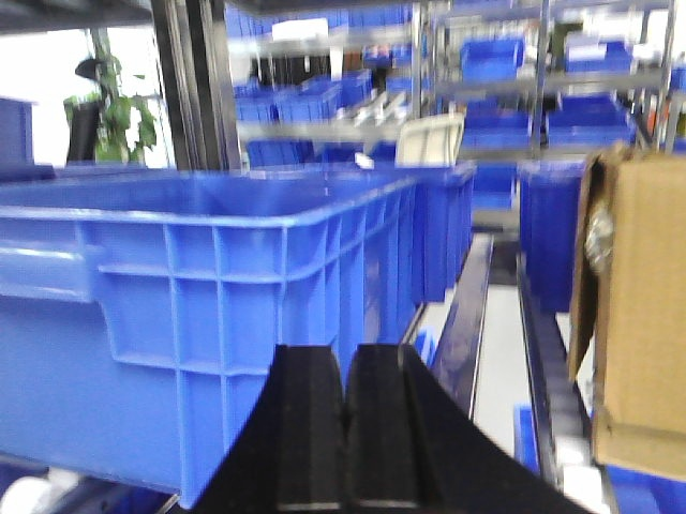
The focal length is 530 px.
**Estimate the camera's range to the spot at pixel (x=362, y=202).
(A) 121 mm
(B) 348 mm
(C) 244 mm
(D) 172 mm**
(B)

**Distance of the spot at pixel (x=195, y=49) relative to the spot at pixel (x=135, y=331)?
(A) 236 mm
(B) 133 mm
(C) 740 mm
(D) 418 mm**
(C)

**How much farther off is the spot at pixel (x=427, y=149) than the spot at pixel (x=399, y=199)?
(A) 483 mm
(B) 3083 mm
(C) 896 mm
(D) 1662 mm**
(D)

**What's the as-the-crow-flies distance from the spot at pixel (x=399, y=199) to the spot at pixel (x=362, y=202)?
(A) 492 mm
(B) 154 mm
(C) 275 mm
(D) 879 mm**
(B)

**How far is the spot at pixel (x=325, y=449) from the spot at pixel (x=427, y=149)?
(A) 2140 mm
(B) 987 mm
(C) 1454 mm**
(A)

